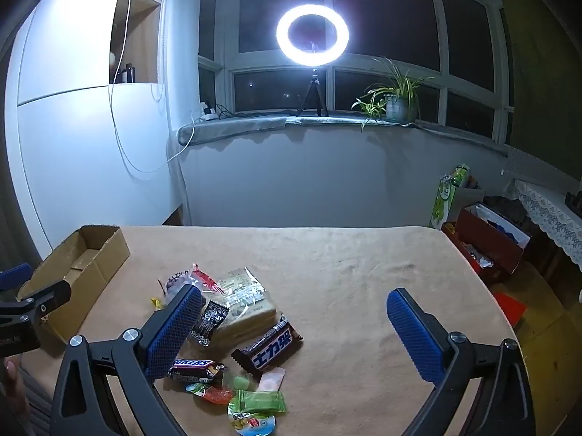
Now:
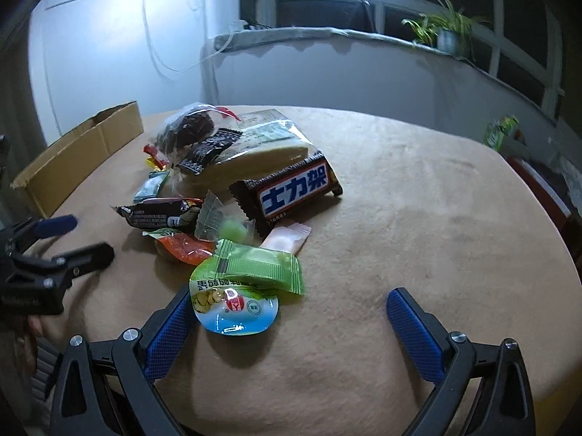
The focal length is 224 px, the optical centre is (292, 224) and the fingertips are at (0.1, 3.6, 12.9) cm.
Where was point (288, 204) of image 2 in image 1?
[269, 360]
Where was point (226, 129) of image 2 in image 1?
[216, 303]
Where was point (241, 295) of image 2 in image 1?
[256, 418]
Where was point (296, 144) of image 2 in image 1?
[267, 307]
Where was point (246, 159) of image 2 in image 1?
[235, 326]
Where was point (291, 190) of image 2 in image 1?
[269, 351]
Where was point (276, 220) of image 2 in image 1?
[263, 370]
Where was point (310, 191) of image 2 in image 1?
[281, 348]
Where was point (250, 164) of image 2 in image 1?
[239, 329]
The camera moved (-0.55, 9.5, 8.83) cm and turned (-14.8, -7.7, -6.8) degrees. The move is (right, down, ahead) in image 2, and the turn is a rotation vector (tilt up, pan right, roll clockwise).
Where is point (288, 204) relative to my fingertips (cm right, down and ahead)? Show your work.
Same point in image 1: (269, 360)
Lens distortion: too large to triangulate
Depth ≈ 14.2 cm
Right of the camera = (x - centre x) * depth / focal length = (288 - 292) * 14.2 / 224 = -0.3 cm
Down from the camera = (y - centre y) * depth / focal length = (204 - 224) * 14.2 / 224 = -1.3 cm
Offset = (right, down, depth) - fingertips = (-0.3, -1.3, 14.2) - (0.1, 3.6, 12.9) = (-0.4, -4.9, 1.3) cm
If I closed now, would that point be between the fingertips? no
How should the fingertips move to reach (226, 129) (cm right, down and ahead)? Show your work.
Same point in image 1: (216, 303)
Lens distortion: too large to triangulate
Depth ≈ 16.6 cm
Right of the camera ≈ -5.3 cm
Down from the camera ≈ -7.7 cm
Offset = (right, down, depth) - fingertips = (-5.3, -7.7, 16.6) - (0.1, 3.6, 12.9) = (-5.4, -11.3, 3.7) cm
If I closed now, would that point be between the fingertips? no
